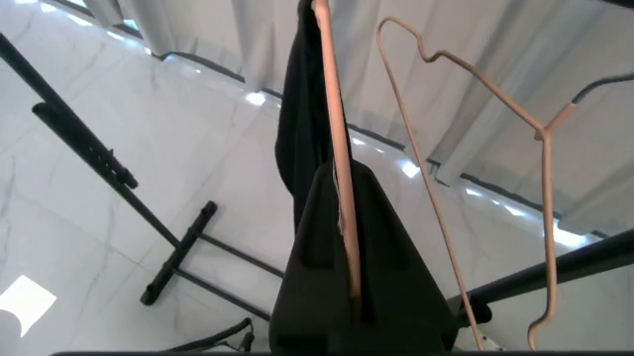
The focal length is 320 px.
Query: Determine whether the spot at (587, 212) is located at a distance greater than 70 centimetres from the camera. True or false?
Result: true
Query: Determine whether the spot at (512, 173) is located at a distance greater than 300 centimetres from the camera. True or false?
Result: false
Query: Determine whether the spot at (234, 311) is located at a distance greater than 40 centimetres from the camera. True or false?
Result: true
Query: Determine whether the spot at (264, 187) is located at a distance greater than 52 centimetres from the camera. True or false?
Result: true
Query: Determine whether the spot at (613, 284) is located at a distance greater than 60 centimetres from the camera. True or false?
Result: true
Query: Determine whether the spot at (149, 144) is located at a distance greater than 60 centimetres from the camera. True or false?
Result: true
